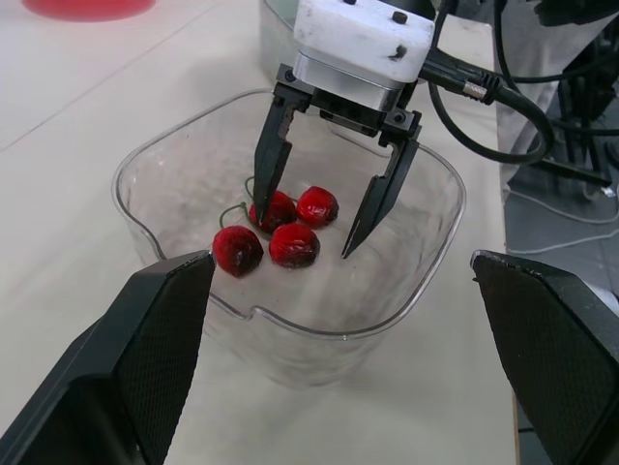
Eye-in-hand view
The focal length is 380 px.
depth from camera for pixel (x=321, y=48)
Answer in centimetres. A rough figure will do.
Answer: About 12 cm.
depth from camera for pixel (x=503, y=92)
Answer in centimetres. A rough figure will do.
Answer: About 14 cm.
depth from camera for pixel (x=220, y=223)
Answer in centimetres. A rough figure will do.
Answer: About 27 cm.
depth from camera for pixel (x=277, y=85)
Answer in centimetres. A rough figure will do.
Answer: About 19 cm.
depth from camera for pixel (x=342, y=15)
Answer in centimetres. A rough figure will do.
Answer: About 11 cm.
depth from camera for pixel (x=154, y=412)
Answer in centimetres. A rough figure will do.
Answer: About 7 cm.
